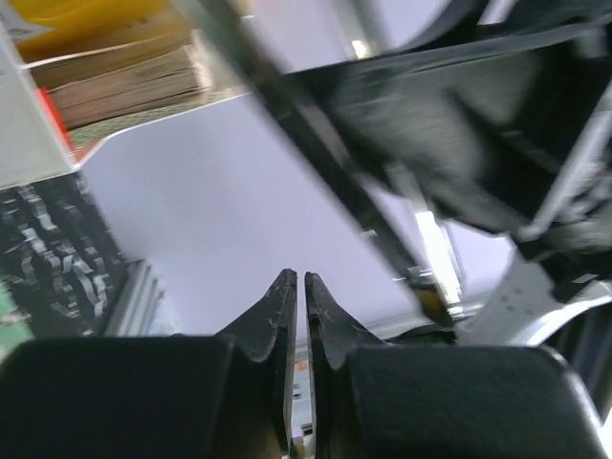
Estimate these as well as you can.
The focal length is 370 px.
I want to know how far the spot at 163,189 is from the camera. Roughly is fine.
588 millimeters

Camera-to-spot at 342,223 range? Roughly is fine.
679 millimeters

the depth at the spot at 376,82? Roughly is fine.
96 millimeters

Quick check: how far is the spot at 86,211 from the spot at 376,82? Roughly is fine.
502 millimeters

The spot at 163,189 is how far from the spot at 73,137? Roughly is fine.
222 millimeters

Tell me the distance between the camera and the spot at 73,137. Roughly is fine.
367 millimeters

